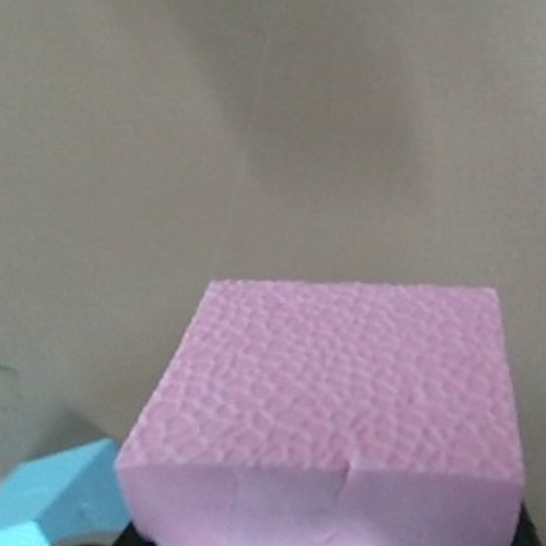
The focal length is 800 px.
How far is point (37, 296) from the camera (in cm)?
35.6
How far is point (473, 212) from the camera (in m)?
0.299
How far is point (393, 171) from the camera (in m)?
0.301
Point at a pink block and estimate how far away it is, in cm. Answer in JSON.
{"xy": [319, 464], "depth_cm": 11.6}
